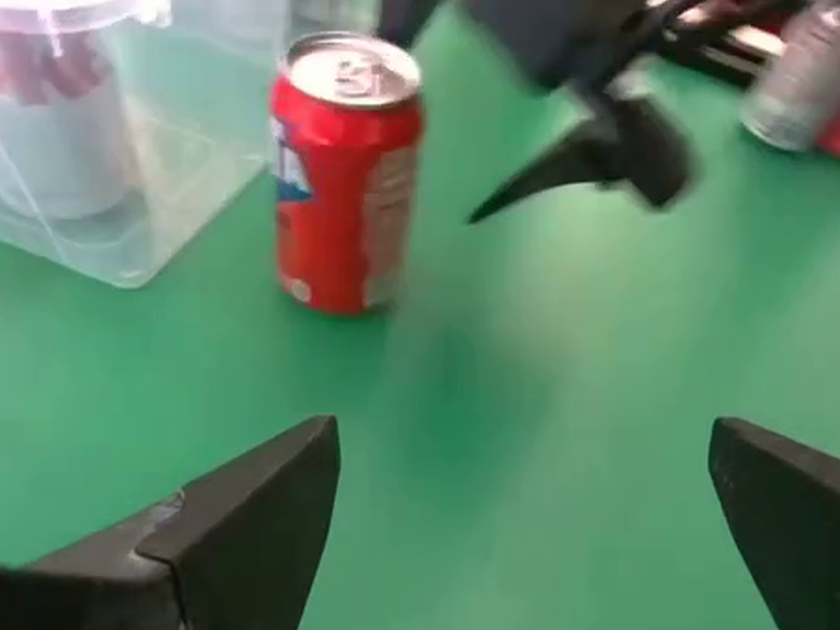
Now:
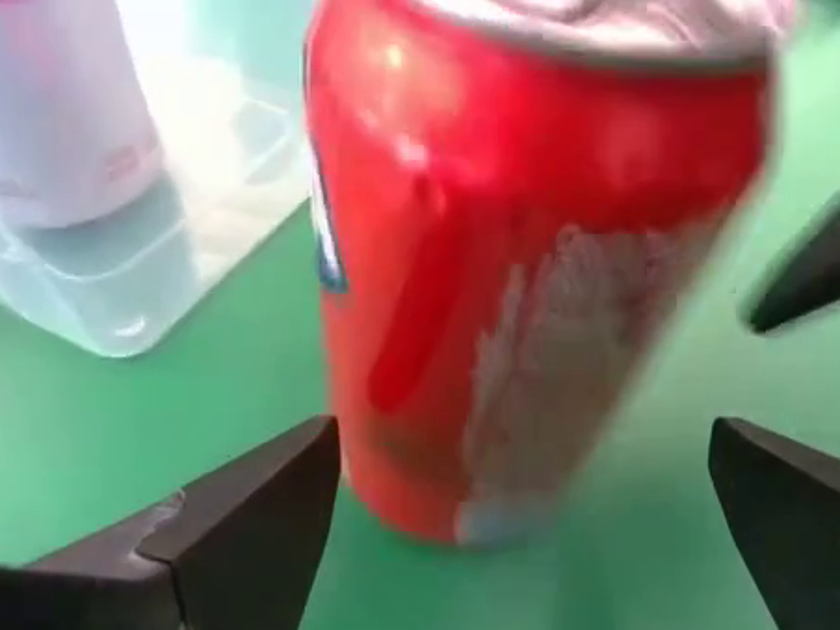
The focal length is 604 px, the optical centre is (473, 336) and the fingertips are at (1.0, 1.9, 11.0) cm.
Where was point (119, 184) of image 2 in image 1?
[113, 192]
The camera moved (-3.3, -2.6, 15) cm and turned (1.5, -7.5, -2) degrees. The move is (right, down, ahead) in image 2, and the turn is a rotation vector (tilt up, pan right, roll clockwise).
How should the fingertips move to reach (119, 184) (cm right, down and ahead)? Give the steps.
In image 1: (113, 192)
Lens distortion: small
Corrected for the turn = (113, 192) rotated by (-1.5, 7.5, 2) degrees = (219, 207)
Shift in x = 219 - 119 = 100 px
Pixels from centre = 219 - 473 = -254 px
Depth = (focal length × move right - pixels from centre × move ahead) / shift = (604 × (-3.3) - (-254) × 15) / 100 = (-1993.2 - (-3810)) / 100 = 1816.8 / 100 = 18.2 cm
Right of the camera = (x - centre x) × depth / focal length = (119 - 473) × 18.2 / 604 = -10.7 cm
Down from the camera = (y - centre y) × depth / focal length = (184 - 336) × 18.2 / 604 = -4.6 cm
From the fingertips = (right, down, depth) - fingertips = (-10.7, -4.6, 18.2) - (1.0, 1.9, 11.0) = (-11.7, -6.5, 7.2) cm
Is that point where the fingertips would close? no
